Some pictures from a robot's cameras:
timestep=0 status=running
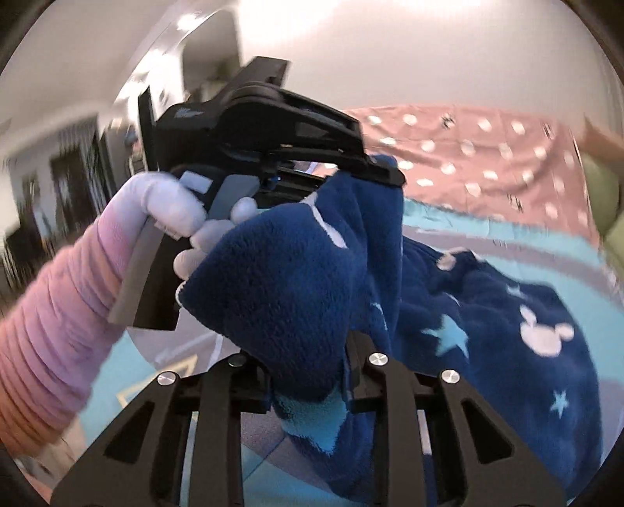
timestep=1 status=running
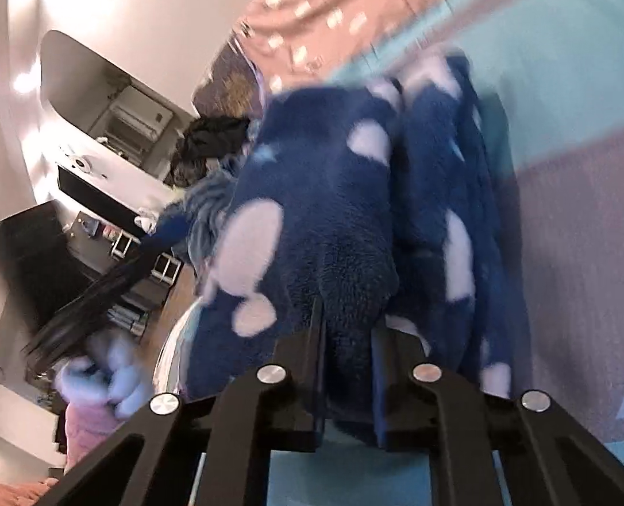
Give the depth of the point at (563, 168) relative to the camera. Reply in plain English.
Close to 16.8 centimeters.
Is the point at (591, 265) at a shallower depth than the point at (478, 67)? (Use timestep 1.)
yes
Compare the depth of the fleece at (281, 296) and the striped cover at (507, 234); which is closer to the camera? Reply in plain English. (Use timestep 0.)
The fleece is closest.
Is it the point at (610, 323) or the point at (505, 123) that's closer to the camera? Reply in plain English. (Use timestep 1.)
The point at (610, 323).
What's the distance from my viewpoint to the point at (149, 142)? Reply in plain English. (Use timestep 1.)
The point at (149, 142) sits about 374.9 centimeters away.
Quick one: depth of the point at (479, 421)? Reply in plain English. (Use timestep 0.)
The depth is 4.7 centimeters.
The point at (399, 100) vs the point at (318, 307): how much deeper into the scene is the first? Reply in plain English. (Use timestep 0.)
Roughly 100.9 centimeters.
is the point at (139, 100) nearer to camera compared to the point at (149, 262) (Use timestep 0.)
no
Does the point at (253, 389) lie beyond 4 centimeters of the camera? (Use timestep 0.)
yes
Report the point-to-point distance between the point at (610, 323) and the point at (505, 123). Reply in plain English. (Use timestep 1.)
My estimate is 17.1 centimeters.
